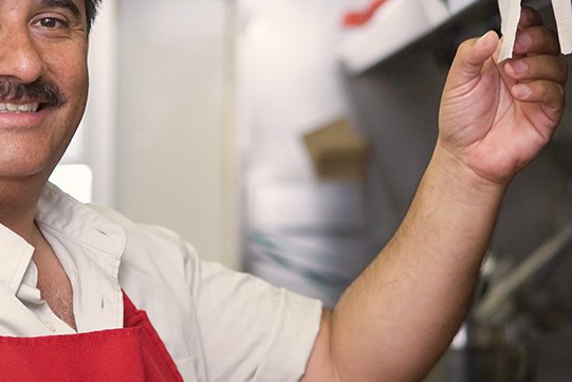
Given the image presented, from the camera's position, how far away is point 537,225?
11.7ft

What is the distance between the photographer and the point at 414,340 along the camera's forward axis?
1.45 m

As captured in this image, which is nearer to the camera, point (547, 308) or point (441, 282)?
point (441, 282)

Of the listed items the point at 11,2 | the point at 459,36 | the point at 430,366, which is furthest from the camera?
the point at 459,36

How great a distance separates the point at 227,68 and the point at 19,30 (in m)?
2.51

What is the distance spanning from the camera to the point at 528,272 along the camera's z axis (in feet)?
9.57

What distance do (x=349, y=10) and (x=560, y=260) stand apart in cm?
96

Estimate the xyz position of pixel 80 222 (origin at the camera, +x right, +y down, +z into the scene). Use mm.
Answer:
(-263, 41, 1462)

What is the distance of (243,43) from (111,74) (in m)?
0.49

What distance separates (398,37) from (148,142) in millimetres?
1785

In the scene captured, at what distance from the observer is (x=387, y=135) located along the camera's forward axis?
349 centimetres

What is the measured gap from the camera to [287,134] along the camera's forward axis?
3.48 m

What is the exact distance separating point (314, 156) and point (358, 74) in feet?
0.90

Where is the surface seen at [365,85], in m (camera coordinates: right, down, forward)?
(0.24, -0.32, 3.48)

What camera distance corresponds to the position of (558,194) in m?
3.54

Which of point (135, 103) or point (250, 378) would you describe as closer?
point (250, 378)

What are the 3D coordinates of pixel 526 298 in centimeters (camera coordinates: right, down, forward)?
(65, 29, 314)

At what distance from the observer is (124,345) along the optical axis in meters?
1.29

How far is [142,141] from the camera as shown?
147 inches

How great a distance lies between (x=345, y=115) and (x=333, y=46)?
213 millimetres

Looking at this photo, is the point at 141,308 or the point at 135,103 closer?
the point at 141,308

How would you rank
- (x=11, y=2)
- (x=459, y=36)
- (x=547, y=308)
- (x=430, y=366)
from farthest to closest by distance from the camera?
(x=547, y=308) > (x=459, y=36) > (x=430, y=366) > (x=11, y=2)

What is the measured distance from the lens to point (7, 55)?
4.09ft
